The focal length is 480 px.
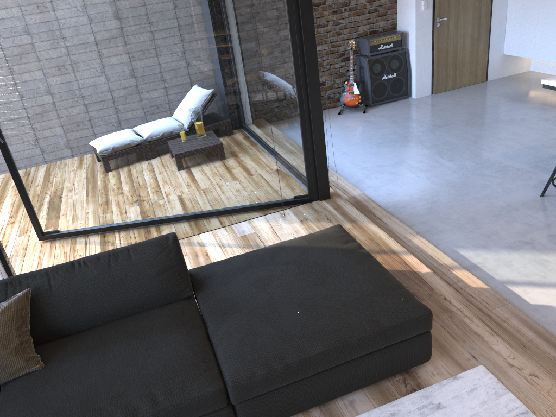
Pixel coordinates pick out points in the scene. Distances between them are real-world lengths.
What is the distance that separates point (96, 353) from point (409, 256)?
2.04m

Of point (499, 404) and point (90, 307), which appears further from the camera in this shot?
point (90, 307)

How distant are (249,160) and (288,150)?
1.09 ft

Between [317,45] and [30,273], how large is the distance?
5.46 m

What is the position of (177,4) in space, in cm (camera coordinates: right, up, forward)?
(-72, 151, 343)

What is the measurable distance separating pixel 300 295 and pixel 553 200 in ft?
9.09

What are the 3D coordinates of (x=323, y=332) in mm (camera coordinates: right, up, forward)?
(208, -527, 2186)

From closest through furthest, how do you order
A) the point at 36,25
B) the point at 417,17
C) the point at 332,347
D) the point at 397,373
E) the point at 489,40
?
1. the point at 332,347
2. the point at 397,373
3. the point at 36,25
4. the point at 417,17
5. the point at 489,40

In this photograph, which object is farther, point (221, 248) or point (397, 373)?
point (221, 248)

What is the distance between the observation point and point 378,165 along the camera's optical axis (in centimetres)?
516

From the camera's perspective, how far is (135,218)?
419cm

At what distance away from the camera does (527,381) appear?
224 cm

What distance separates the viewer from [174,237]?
2506 mm

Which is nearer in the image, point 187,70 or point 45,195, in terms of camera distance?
point 187,70

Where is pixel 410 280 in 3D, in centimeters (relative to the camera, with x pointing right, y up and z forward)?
(83, -41, 301)

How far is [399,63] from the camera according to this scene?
695 cm

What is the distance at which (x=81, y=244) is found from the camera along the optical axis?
4.11 m

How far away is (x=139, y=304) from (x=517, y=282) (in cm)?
240

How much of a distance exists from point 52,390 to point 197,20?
2611 millimetres

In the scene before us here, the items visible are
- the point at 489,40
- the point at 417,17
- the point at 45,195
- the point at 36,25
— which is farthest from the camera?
the point at 489,40

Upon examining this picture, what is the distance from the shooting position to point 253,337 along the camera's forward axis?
221 centimetres

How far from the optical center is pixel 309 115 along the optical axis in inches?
150

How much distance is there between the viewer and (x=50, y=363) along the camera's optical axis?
223 cm
